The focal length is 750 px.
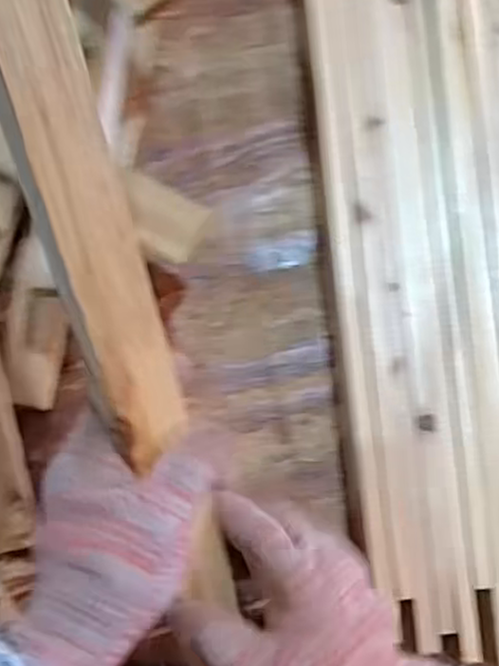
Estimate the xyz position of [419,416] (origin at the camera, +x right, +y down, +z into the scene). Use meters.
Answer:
(0.124, 0.061, 0.541)

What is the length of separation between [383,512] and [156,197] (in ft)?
0.868

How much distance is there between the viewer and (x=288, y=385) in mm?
579

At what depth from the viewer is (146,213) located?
20.09 inches

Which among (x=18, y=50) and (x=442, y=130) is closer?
(x=18, y=50)

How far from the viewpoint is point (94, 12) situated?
521 mm

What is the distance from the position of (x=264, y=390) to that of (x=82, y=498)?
26.3cm

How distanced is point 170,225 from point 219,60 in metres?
0.172

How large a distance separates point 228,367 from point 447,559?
215mm

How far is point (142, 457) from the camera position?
1.151ft

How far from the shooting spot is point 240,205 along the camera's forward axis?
60.4 centimetres

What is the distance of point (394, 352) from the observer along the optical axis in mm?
549

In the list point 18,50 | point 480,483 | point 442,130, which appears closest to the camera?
point 18,50

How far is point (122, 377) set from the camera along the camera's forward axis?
343mm

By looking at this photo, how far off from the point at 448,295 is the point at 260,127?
7.68 inches

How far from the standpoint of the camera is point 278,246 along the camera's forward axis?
605mm

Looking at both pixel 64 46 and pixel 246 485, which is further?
pixel 246 485

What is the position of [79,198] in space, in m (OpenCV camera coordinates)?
(-0.070, -0.054, 0.329)

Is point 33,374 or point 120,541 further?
point 33,374

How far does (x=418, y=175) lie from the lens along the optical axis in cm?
58.2

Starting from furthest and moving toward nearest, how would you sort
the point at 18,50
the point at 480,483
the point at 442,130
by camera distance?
the point at 442,130
the point at 480,483
the point at 18,50

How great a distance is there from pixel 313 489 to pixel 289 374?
9.0 centimetres

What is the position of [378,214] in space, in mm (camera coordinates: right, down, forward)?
(95, -84, 573)
